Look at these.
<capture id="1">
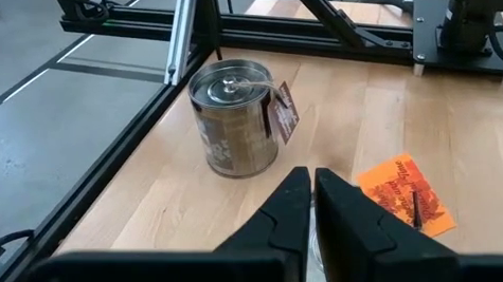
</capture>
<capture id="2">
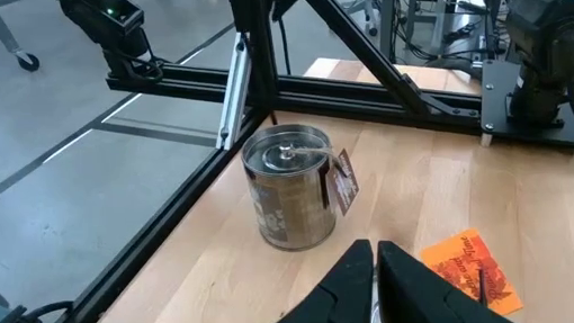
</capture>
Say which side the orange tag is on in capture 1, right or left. right
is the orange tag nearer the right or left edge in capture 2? right
